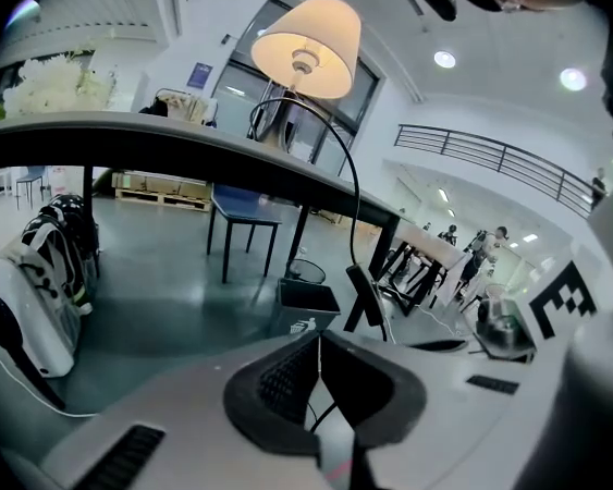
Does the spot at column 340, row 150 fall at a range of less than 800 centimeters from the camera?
yep
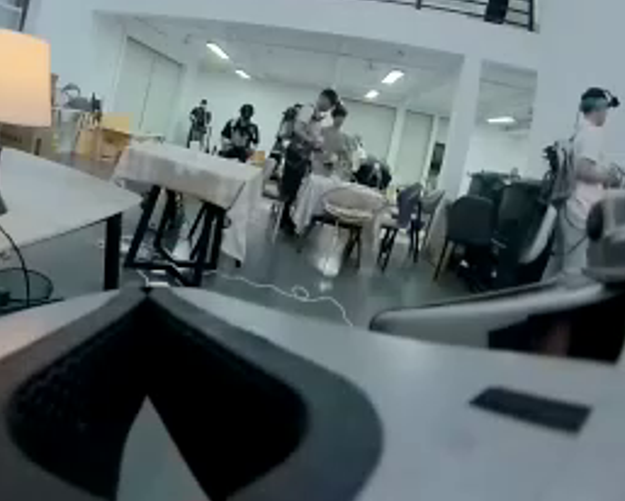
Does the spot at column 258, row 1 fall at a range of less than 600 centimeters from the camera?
yep
